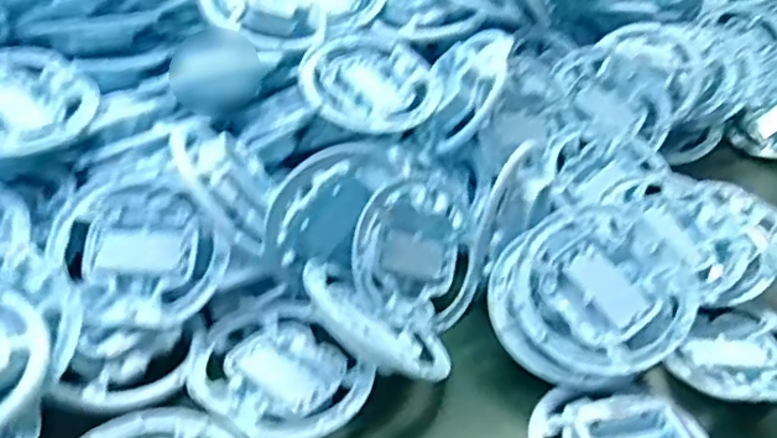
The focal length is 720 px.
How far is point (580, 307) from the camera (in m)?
0.434
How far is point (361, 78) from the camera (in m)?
0.543
